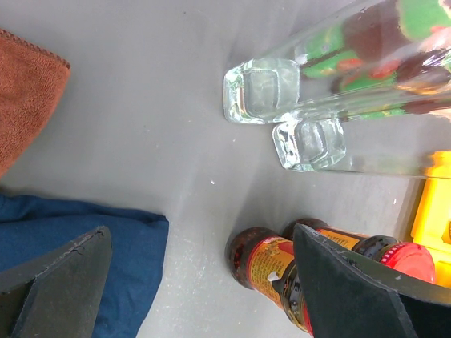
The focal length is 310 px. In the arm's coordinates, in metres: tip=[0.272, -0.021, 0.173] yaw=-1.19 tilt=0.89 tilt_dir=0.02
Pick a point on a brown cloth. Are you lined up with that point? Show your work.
Brown cloth: pixel (1, 84)
Spot straight below the gripper: (136, 204)
Error right in the picture ≈ -0.103 m
Error up in the picture ≈ 0.096 m
Picture right, in the arm's axes = (cos(yaw), sin(yaw)) = (cos(-1.19), sin(-1.19)) = (0.372, -0.928)
Picture up, in the arm's axes = (-sin(yaw), cos(yaw)) = (0.928, 0.372)
Move = error right · picture right + error up · picture up = -0.103 · (0.372, -0.928) + 0.096 · (0.928, 0.372) = (0.051, 0.131) m
Target = tip + move = (0.272, -0.021) + (0.051, 0.131) = (0.323, 0.110) m
Length of the move = √(0.051² + 0.131²) = 0.141 m
Lined up (within 0.02 m)? 0.141 ≥ 0.02, so no
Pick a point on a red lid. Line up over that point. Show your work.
Red lid: pixel (411, 259)
Spot straight below the gripper: (136, 204)
Error right in the picture ≈ 0.190 m
Error up in the picture ≈ -0.042 m
Picture right, in the arm's axes = (cos(yaw), sin(yaw)) = (cos(-1.19), sin(-1.19)) = (0.372, -0.928)
Picture up, in the arm's axes = (-sin(yaw), cos(yaw)) = (0.928, 0.372)
Move = error right · picture right + error up · picture up = 0.190 · (0.372, -0.928) + (-0.042) · (0.928, 0.372) = (0.032, -0.192) m
Target = tip + move = (0.272, -0.021) + (0.032, -0.192) = (0.304, -0.213) m
Length of the move = √(0.032² + (-0.192)²) = 0.195 m
Lined up already (within 0.02 m)? 0.195 ≥ 0.02, so no
